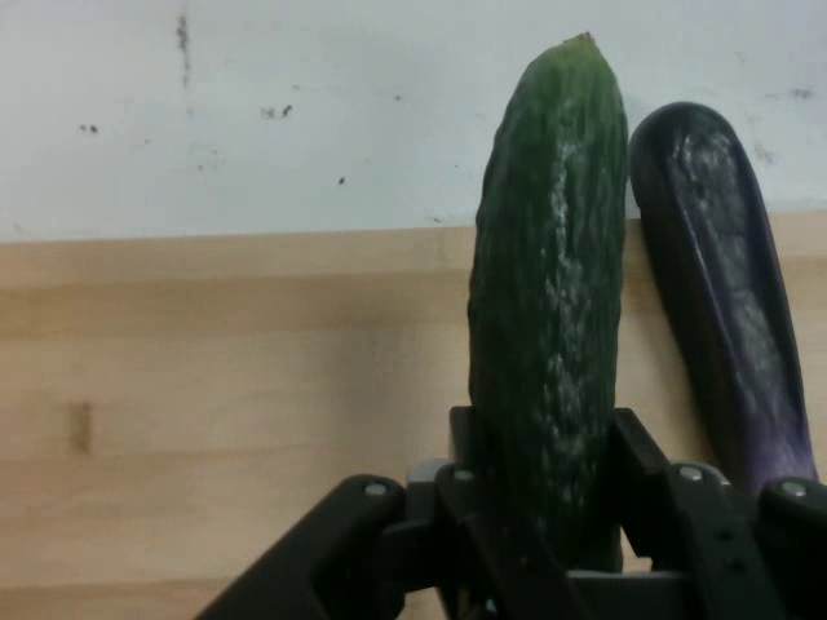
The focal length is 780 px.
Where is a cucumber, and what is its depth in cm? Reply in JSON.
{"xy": [549, 260], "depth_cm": 15.7}
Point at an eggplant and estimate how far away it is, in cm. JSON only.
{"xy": [724, 286], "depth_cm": 31.0}
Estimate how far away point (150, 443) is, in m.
0.31
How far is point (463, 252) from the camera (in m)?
0.34
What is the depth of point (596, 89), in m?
0.16
